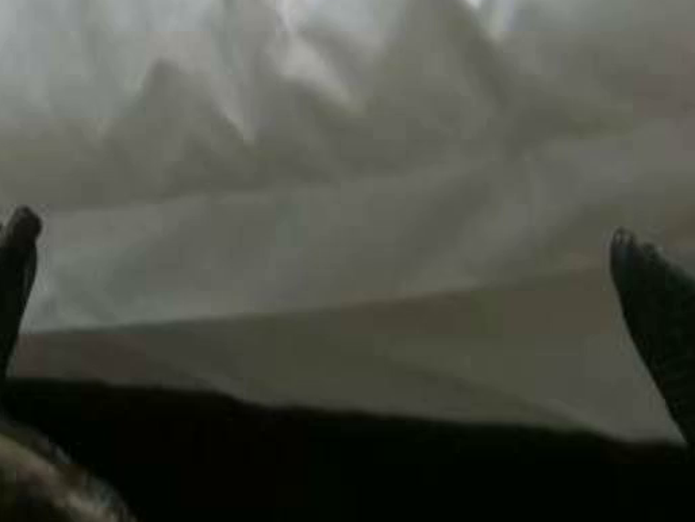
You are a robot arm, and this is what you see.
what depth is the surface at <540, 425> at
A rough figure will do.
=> 228 mm
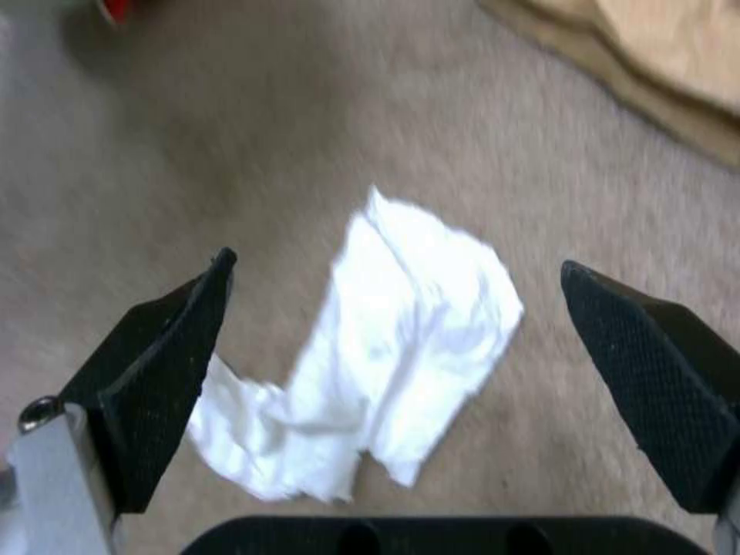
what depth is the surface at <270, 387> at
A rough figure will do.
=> 221 mm
